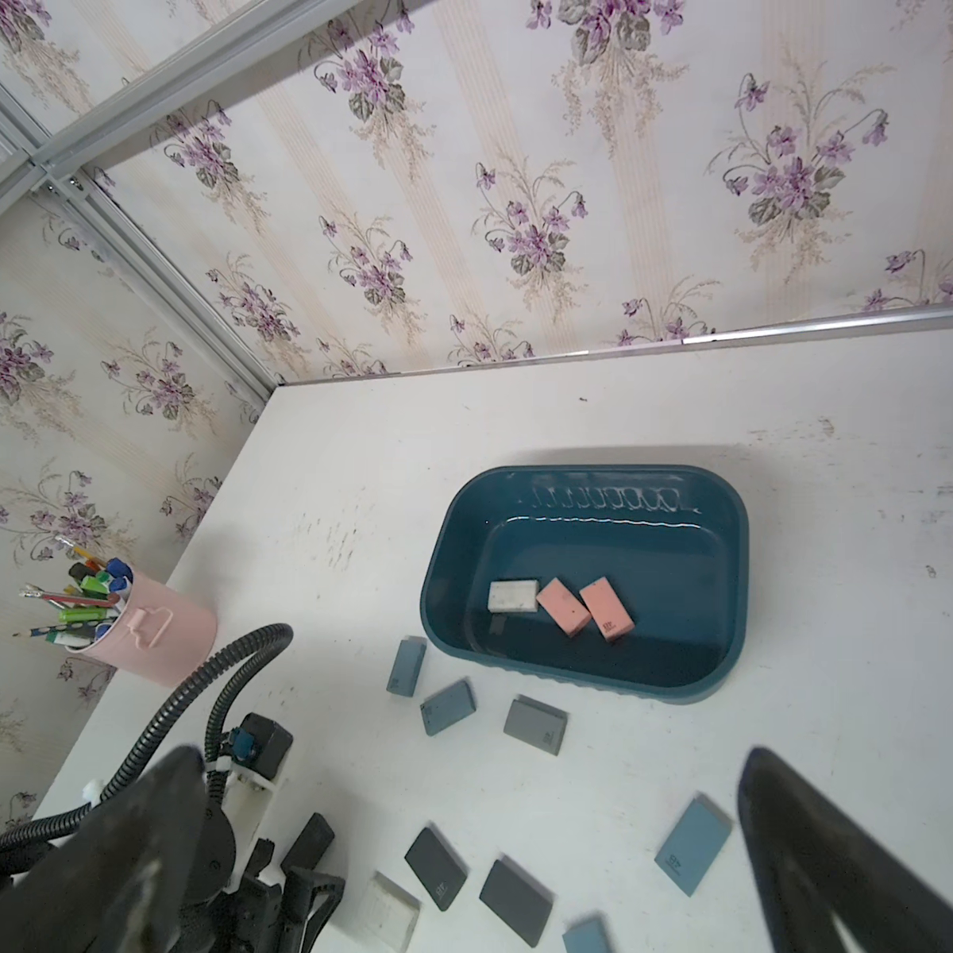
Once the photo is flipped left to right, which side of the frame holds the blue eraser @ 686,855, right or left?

Left

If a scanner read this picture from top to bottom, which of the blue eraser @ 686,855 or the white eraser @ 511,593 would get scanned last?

The blue eraser

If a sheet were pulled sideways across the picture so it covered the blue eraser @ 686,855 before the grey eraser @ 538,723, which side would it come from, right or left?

Right

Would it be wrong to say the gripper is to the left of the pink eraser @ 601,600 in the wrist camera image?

No

